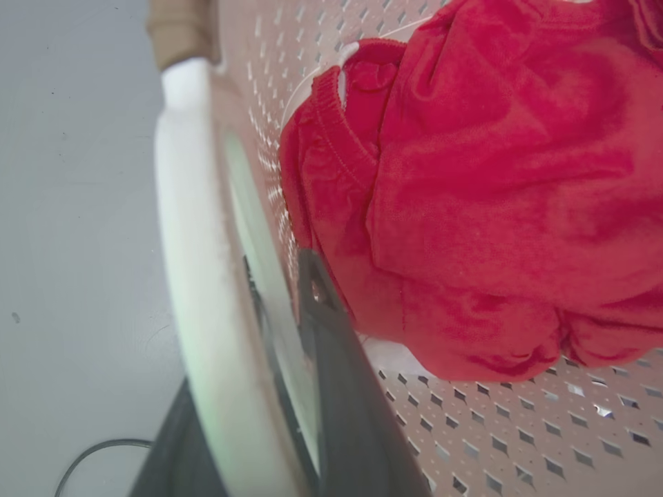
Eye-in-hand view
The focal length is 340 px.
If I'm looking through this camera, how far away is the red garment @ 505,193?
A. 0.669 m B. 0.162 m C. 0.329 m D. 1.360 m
B.
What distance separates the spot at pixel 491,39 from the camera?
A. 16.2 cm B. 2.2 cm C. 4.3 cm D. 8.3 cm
A.
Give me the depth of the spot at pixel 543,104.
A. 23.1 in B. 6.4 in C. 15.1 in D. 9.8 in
B.
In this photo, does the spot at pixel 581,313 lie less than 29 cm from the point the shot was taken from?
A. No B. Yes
B.
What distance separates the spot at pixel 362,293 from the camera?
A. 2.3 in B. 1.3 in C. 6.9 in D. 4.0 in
C.
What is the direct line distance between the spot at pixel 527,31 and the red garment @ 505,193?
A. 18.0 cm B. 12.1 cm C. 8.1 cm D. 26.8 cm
C.
